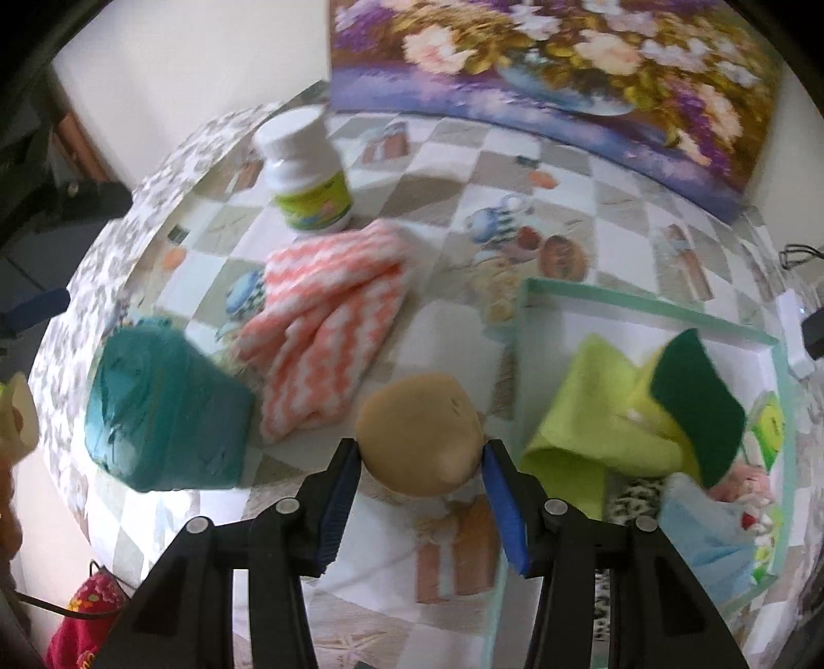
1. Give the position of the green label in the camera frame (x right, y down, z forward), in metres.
(-0.070, -0.111, 0.199)
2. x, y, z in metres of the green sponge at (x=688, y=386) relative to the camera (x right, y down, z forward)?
(0.166, 0.015, 0.141)
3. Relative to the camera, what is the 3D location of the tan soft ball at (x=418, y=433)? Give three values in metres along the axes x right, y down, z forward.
(0.001, 0.025, 0.109)
